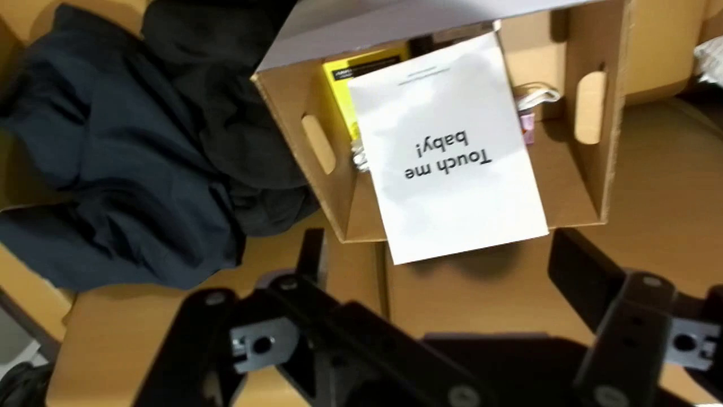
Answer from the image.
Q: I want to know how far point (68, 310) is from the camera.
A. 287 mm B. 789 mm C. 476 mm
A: B.
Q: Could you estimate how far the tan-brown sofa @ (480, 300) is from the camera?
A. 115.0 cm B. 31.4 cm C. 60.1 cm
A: C.
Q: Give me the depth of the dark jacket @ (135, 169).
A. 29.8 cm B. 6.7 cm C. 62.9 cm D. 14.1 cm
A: C.
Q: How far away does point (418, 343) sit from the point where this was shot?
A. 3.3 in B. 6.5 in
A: A.
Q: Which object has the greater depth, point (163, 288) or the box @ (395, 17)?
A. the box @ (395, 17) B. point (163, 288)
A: B.
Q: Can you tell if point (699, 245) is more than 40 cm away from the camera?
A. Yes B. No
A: A.
